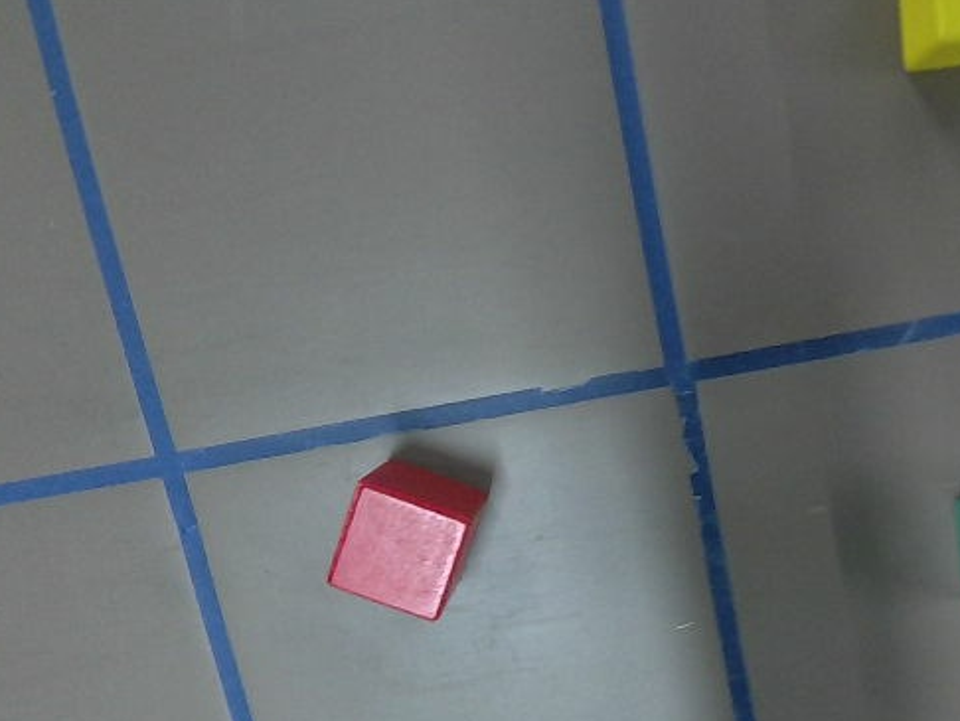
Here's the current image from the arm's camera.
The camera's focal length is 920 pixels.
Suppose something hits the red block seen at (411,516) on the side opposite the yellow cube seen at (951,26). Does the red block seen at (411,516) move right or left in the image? Right.
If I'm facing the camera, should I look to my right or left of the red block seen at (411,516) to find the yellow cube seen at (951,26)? Left.
